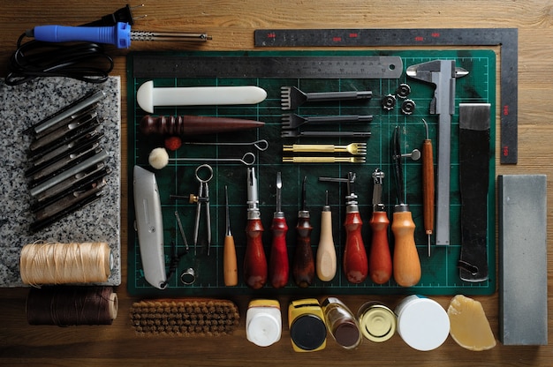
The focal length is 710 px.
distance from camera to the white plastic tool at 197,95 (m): 0.869
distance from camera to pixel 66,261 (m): 0.832
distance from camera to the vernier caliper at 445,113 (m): 0.872
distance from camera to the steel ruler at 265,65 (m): 0.875
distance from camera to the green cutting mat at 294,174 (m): 0.878
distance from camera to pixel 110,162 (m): 0.869
